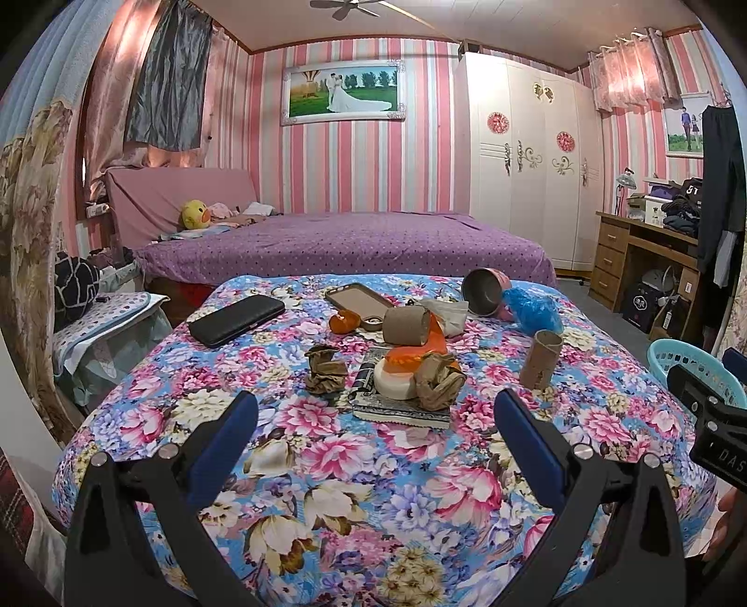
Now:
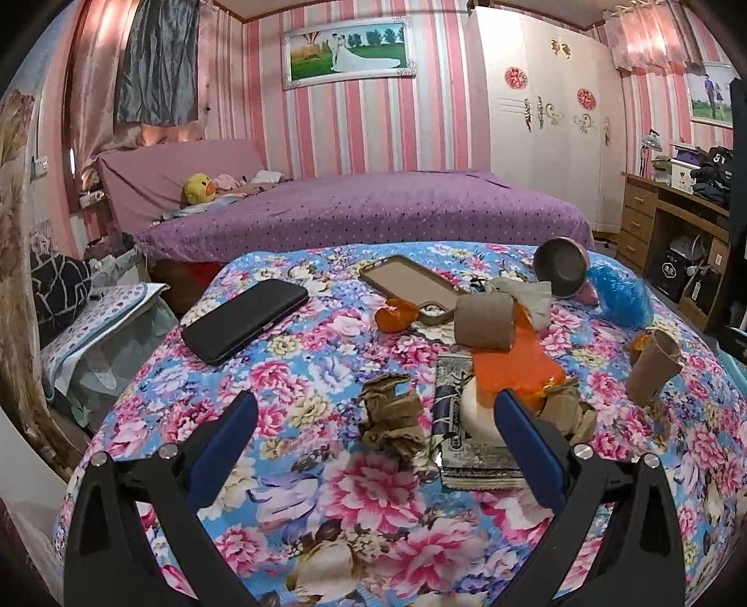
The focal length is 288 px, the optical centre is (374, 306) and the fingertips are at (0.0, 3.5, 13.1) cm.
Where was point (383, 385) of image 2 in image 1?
[319, 350]
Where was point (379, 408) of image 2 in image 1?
[316, 364]
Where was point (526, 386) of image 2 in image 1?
[412, 356]
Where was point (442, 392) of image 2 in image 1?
[364, 366]
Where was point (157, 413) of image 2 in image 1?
[168, 373]
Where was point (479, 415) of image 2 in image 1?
[382, 377]
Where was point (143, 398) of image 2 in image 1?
[157, 365]
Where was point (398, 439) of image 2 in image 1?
[325, 380]
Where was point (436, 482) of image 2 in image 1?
[349, 414]
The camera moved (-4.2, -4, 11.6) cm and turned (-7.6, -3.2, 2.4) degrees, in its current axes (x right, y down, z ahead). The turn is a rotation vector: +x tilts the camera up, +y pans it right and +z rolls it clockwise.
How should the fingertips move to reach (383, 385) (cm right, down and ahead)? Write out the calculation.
In image 1: (319, 350)
Lens distortion: small
Corrected for the turn = (319, 350) rotated by (7.6, 3.2, -2.4) degrees = (337, 313)
Shift in y = 313 - 385 = -72 px
Pixels from centre = 313 - 306 = 7 px
Depth = (focal length * move down - pixels from centre * move ahead) / shift = (288 * (-4) - 7 * 11.6) / (-72) = (-1152 - 81.2) / (-72) = -1233.2 / (-72) = 17.1 cm
Right of the camera = (x - centre x) * depth / focal length = (383 - 374) * 17.1 / 288 = 0.5 cm
Down from the camera = (y - centre y) * depth / focal length = (385 - 306) * 17.1 / 288 = 4.7 cm
Offset = (right, down, depth) - fingertips = (0.5, 4.7, 17.1) - (0.0, 3.5, 13.1) = (0.5, 1.2, 4.0) cm
Between the fingers? no
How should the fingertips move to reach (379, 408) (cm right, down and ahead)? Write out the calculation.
In image 1: (316, 364)
Lens distortion: small
Corrected for the turn = (316, 364) rotated by (7.6, 3.2, -2.4) degrees = (335, 327)
Shift in y = 327 - 408 = -81 px
Pixels from centre = 327 - 306 = 21 px
Depth = (focal length * move down - pixels from centre * move ahead) / shift = (288 * (-4) - 21 * 11.6) / (-81) = (-1152 - 243.6) / (-81) = -1395.6 / (-81) = 17.2 cm
Right of the camera ~ 0.3 cm
Down from the camera ~ 6.3 cm
Offset = (right, down, depth) - fingertips = (0.3, 6.3, 17.2) - (0.0, 3.5, 13.1) = (0.3, 2.8, 4.1) cm
Between the fingers? no
